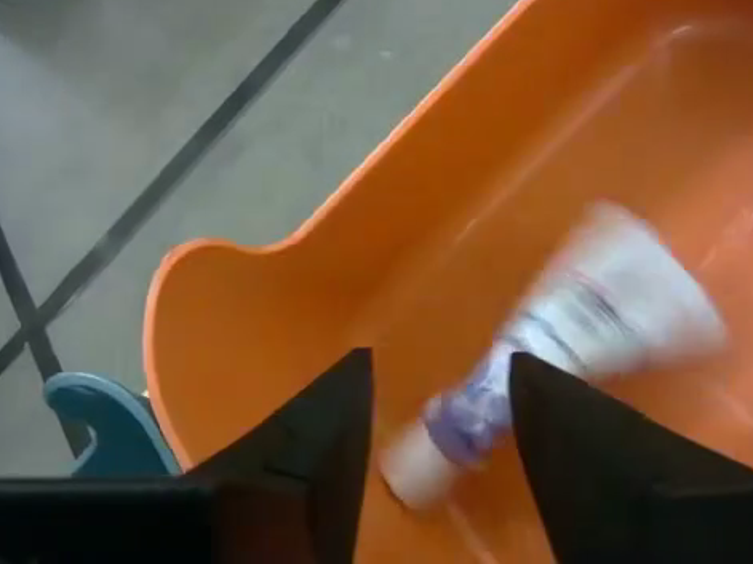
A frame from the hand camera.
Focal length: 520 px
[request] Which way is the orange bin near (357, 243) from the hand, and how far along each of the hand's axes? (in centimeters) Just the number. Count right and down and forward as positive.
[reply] [-2.2, -1.3, +5.4]
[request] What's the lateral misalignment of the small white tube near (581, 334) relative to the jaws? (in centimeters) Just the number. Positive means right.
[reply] +3.8
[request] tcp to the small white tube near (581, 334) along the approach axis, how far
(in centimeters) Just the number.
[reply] 2.6
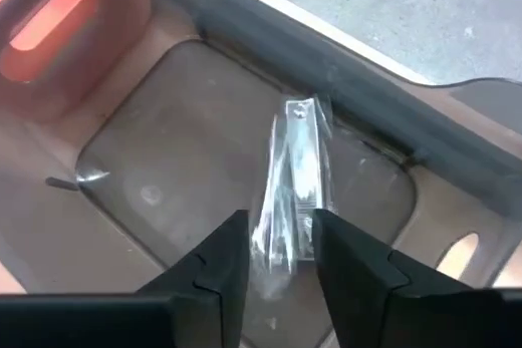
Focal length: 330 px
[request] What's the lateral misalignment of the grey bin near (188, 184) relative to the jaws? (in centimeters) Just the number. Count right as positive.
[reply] -5.0
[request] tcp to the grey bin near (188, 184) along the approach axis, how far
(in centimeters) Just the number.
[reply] 7.7
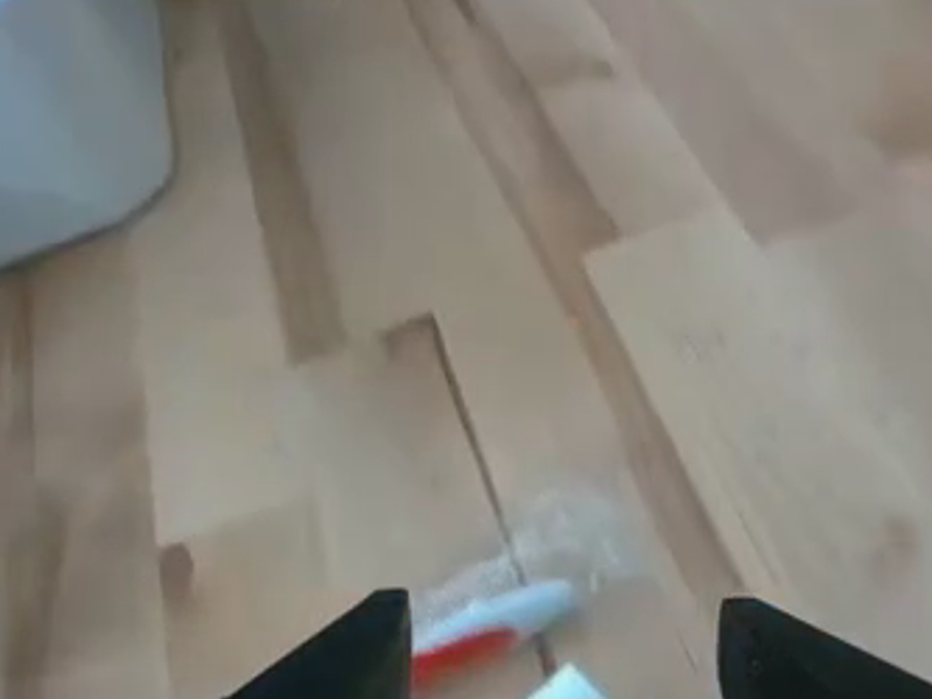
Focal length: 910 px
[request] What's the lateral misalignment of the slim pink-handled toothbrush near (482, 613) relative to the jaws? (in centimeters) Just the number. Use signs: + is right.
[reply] -1.1
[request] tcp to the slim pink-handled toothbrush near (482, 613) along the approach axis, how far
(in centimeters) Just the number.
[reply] 7.7
